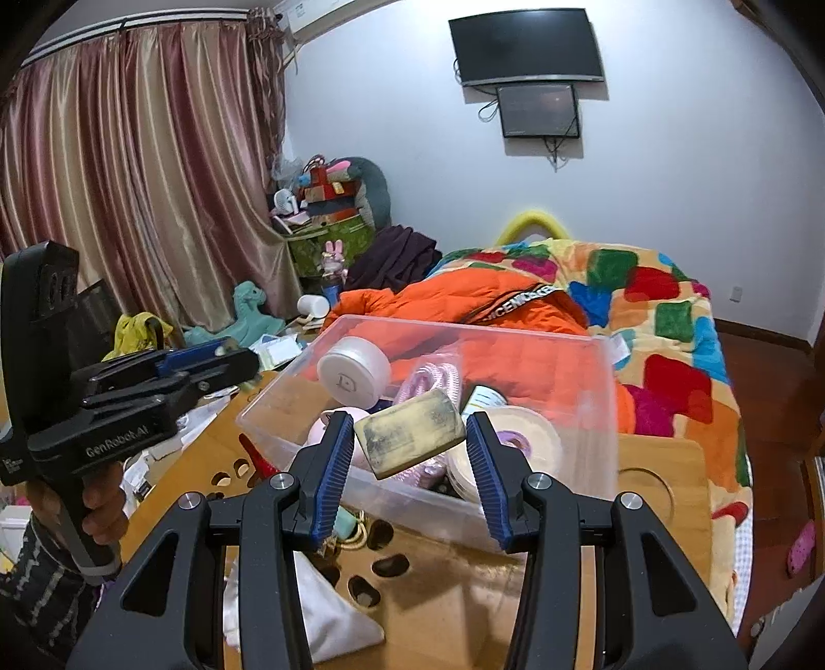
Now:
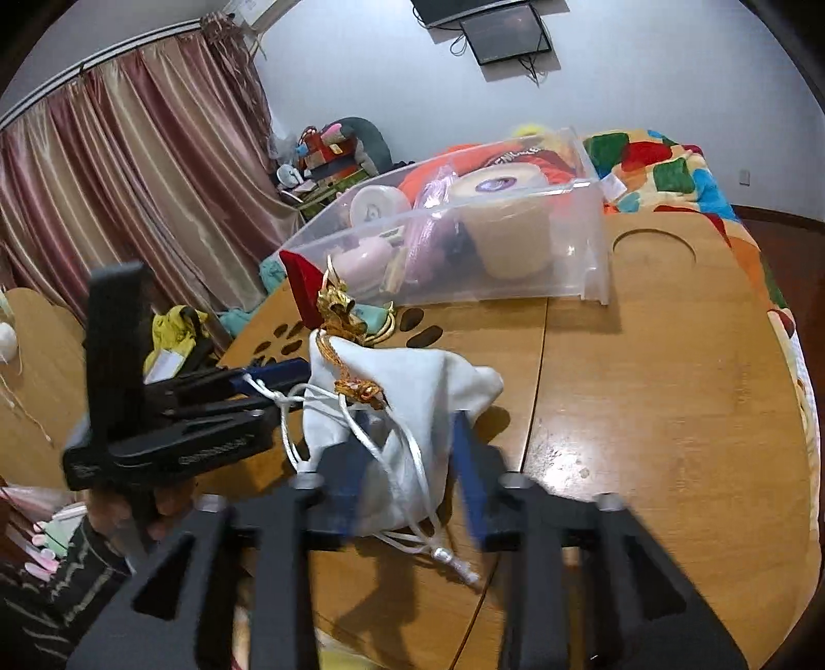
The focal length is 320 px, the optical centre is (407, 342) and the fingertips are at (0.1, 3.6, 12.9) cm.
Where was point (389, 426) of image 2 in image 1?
out of view
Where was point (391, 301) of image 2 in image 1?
[362, 510]
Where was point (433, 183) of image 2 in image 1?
[431, 369]
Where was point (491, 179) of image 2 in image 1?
[501, 432]
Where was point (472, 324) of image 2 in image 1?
[437, 569]
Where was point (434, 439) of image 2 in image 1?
out of view
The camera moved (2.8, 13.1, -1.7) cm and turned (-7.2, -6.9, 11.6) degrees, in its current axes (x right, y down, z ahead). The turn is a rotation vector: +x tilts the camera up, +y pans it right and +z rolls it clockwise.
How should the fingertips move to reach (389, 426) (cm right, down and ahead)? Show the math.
In image 1: out of view, so can't triangulate
Depth by eye ≈ 11.8 cm
Right of the camera = (x - centre x) * depth / focal length = (389 - 407) * 11.8 / 320 = -0.7 cm
Down from the camera = (y - centre y) * depth / focal length = (426 - 342) * 11.8 / 320 = 3.1 cm
Offset = (right, down, depth) - fingertips = (-0.7, 3.1, 11.8) - (0.1, 3.6, 12.9) = (-0.8, -0.5, -1.1) cm
Would the fingertips close on that exact spot? yes
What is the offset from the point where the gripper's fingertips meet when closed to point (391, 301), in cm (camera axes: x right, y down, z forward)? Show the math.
In image 1: (362, 510)
Lens distortion: too large to triangulate
Depth by eye ≈ 24.8 cm
Right of the camera = (x - centre x) * depth / focal length = (391 - 407) * 24.8 / 320 = -1.2 cm
Down from the camera = (y - centre y) * depth / focal length = (301 - 342) * 24.8 / 320 = -3.2 cm
Offset = (right, down, depth) - fingertips = (-1.2, -3.2, 24.8) - (0.1, 3.6, 12.9) = (-1.3, -6.8, 11.9) cm
Would the fingertips close on that exact spot? no
